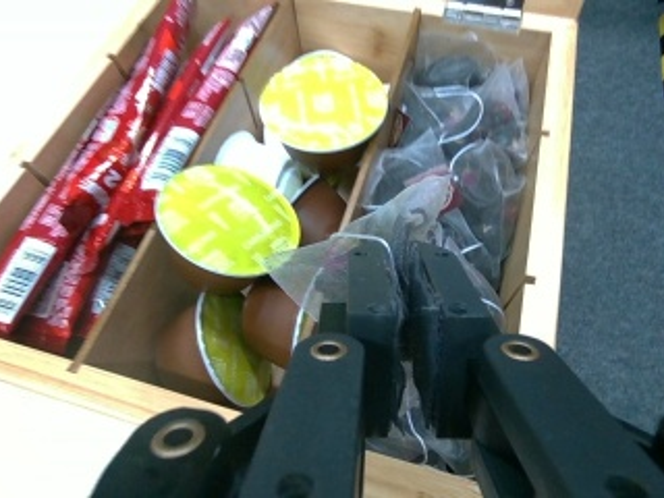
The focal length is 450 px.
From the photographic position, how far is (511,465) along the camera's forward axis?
6.7 cm

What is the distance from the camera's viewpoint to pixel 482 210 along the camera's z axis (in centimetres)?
18.5

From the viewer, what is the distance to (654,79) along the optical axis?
3.396 ft

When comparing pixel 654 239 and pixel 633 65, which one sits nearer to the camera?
pixel 654 239

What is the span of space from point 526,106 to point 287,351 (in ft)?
0.54

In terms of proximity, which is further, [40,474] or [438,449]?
[40,474]

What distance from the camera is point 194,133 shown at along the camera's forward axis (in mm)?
193

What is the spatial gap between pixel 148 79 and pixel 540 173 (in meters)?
0.17

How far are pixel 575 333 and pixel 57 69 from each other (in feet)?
2.69

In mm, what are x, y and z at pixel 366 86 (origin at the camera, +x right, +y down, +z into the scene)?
(15, -69, 191)

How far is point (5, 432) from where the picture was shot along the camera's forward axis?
219 mm

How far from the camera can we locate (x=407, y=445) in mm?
151

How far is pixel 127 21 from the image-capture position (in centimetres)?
24.1

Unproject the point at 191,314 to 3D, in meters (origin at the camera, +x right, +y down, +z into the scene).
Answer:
(-0.055, 0.026, 0.180)

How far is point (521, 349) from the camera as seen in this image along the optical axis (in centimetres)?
7.1

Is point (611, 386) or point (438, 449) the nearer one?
point (438, 449)

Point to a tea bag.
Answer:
(376,235)

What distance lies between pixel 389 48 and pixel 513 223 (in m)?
0.13
